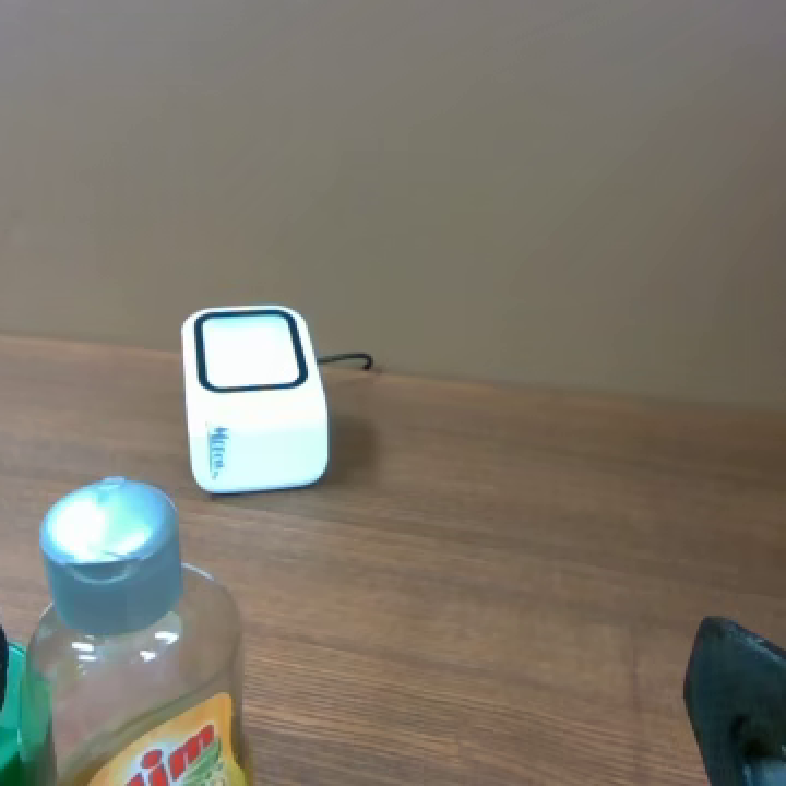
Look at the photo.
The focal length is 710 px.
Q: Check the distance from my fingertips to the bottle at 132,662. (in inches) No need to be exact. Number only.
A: 4
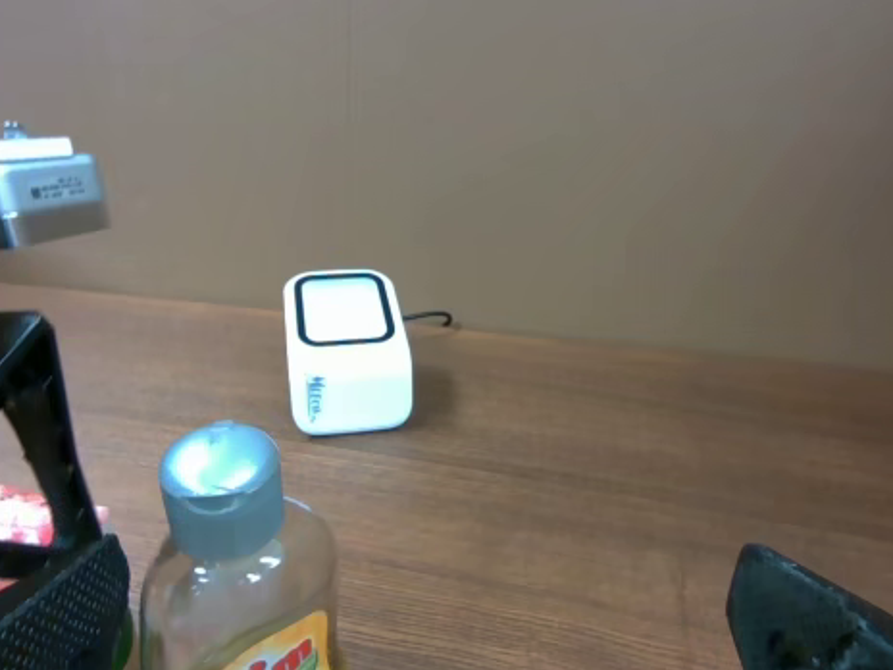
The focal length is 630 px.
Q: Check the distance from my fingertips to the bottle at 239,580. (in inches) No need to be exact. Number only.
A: 4
